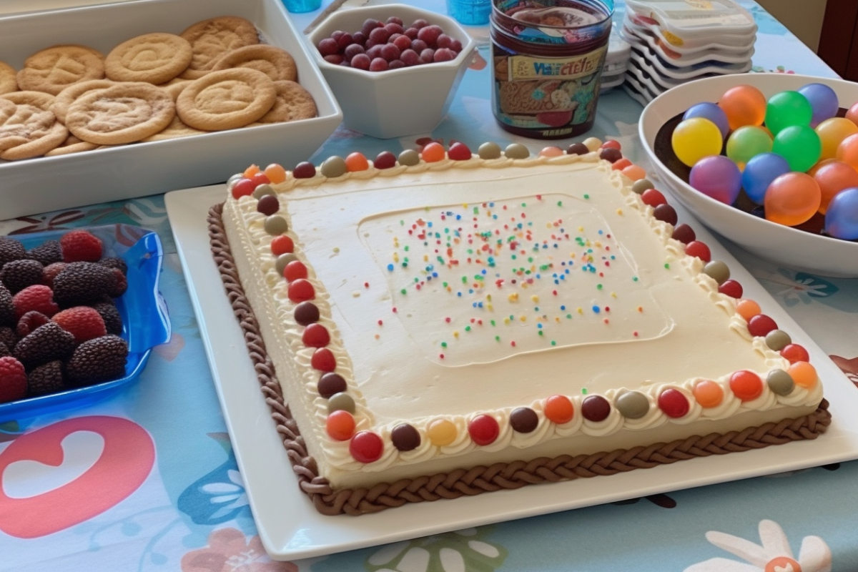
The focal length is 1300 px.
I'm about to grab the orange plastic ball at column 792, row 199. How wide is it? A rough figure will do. Approximately 26 millimeters
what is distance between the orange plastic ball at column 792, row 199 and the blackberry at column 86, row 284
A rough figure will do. Approximately 298 millimeters
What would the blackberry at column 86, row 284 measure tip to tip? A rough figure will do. Approximately 29 millimeters
